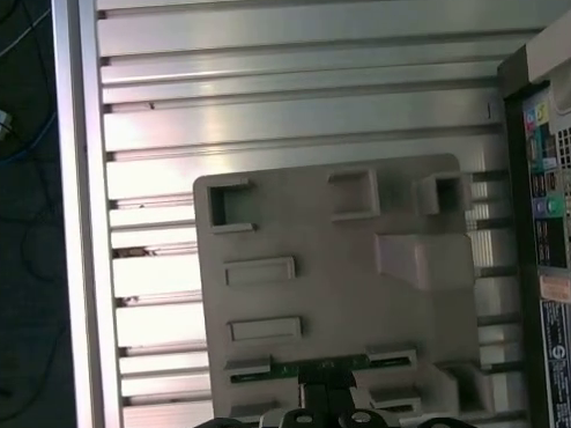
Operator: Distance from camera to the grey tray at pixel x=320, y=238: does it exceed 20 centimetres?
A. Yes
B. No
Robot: A
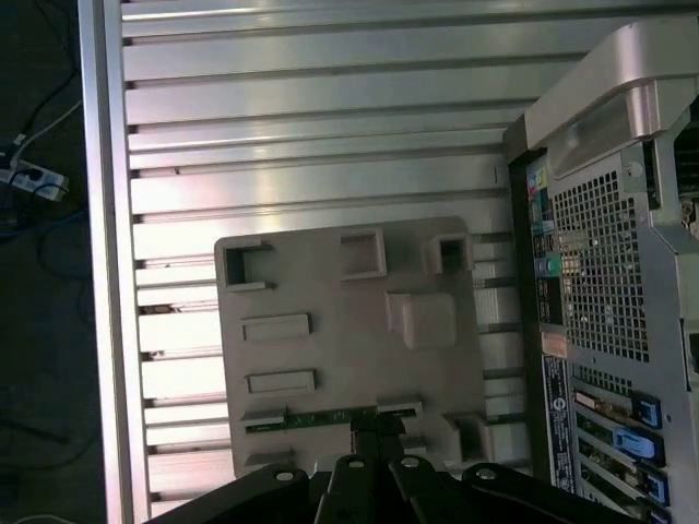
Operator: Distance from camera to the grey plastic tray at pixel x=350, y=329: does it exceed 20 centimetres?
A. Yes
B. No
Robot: A
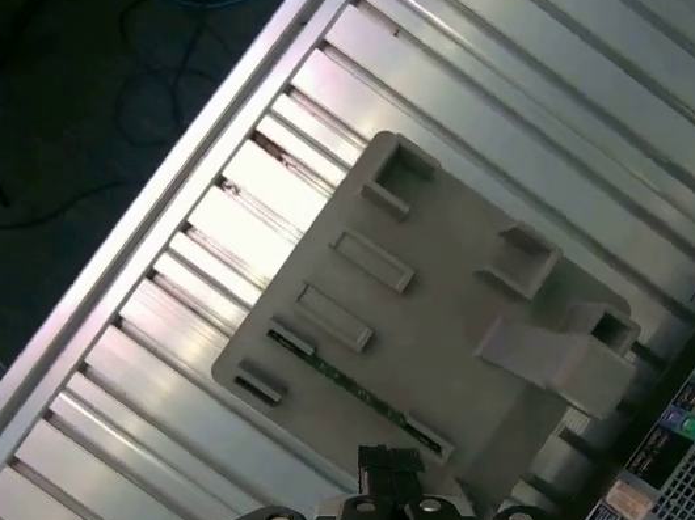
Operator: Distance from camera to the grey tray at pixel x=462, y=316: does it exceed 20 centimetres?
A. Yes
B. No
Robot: A
